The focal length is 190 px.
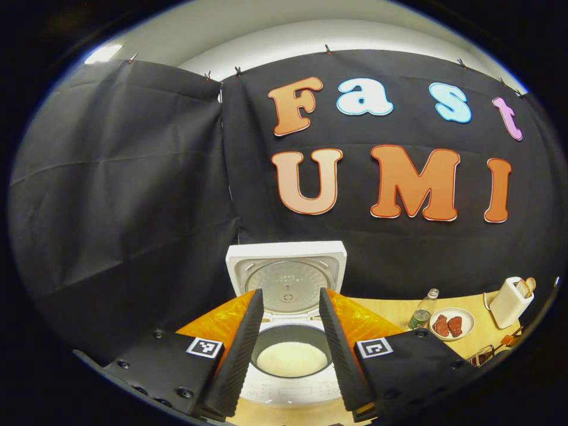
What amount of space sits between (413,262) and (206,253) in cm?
93.7

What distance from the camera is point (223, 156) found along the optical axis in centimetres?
99.1

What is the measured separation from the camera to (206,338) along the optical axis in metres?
0.08

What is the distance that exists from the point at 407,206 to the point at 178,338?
727 millimetres

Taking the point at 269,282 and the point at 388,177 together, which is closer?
the point at 269,282

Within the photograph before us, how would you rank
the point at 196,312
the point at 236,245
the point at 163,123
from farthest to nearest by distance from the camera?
1. the point at 196,312
2. the point at 163,123
3. the point at 236,245

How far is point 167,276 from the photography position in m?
0.65

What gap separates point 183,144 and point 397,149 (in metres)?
0.90

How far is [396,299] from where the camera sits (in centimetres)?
65.4

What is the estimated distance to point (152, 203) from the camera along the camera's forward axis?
0.61m

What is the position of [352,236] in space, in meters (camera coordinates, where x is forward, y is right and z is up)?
(0.728, 0.280, -0.108)

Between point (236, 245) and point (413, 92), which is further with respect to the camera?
point (413, 92)

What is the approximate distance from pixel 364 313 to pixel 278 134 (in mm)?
881

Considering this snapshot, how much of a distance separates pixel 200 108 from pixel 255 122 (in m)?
0.33

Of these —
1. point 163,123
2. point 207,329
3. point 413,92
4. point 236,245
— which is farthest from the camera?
point 163,123

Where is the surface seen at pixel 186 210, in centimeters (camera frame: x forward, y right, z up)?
(77.5, -44.0, 1.1)

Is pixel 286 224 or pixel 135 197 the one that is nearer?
pixel 135 197

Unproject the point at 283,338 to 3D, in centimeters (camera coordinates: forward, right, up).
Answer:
(40.0, -0.6, -37.7)

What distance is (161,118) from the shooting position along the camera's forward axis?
2.011ft

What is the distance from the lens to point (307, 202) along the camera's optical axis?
81.3 cm

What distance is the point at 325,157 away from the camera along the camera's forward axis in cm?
71.9

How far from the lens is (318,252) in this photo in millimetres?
331

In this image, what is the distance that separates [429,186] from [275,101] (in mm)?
811
